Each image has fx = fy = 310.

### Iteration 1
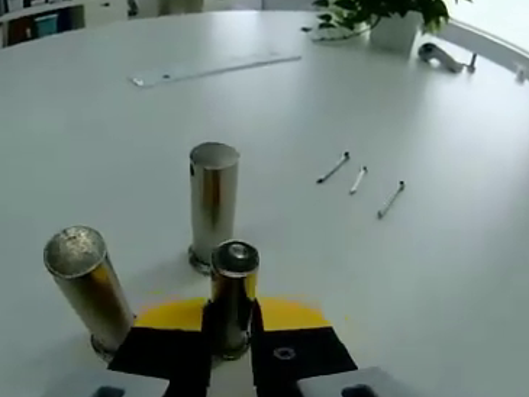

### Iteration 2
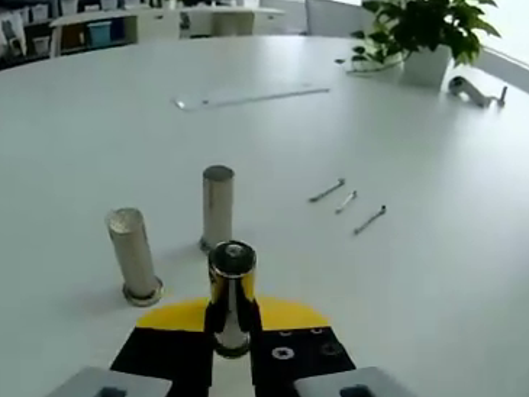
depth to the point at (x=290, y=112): 17.6 inches
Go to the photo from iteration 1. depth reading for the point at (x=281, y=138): 10.4 inches
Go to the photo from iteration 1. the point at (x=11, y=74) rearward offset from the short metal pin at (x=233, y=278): 10.7 inches
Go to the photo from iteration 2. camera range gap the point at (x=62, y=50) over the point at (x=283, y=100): 122.2 inches
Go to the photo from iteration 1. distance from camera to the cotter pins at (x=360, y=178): 9.0 inches
